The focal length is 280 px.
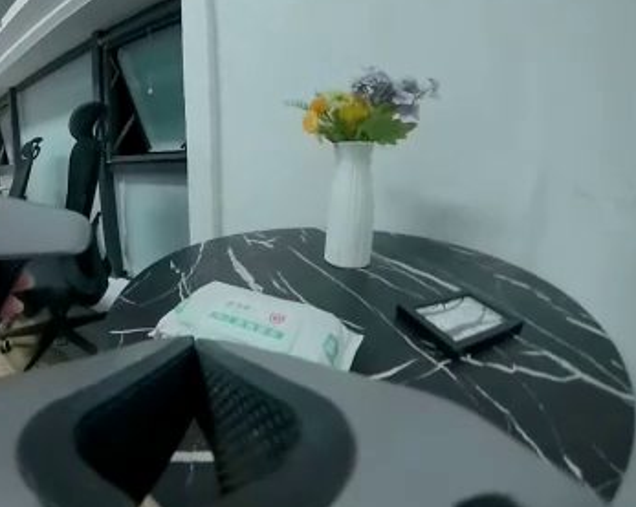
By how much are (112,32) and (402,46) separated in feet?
5.12

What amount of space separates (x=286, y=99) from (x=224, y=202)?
421 mm

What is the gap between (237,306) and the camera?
300 mm

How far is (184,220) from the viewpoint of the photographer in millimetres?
1375

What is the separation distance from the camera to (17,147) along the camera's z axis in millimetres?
1496

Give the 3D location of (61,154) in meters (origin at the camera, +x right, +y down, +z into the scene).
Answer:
(-1.964, -0.759, 1.422)

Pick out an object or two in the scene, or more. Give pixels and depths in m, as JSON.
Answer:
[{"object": "white vase", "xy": [349, 205], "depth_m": 0.541}]

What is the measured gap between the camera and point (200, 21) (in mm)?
686

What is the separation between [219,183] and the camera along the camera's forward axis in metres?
0.92

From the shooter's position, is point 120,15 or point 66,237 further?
point 120,15

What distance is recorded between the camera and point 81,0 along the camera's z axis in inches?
26.24

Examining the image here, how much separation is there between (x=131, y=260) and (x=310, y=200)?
140.8 centimetres

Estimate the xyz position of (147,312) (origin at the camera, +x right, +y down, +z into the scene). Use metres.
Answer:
(-0.231, 0.093, 0.338)

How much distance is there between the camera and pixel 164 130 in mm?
1283

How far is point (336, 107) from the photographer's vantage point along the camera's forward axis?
49.3cm

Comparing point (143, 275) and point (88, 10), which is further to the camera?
point (88, 10)

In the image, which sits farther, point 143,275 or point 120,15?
point 120,15

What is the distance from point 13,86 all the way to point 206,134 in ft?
8.97
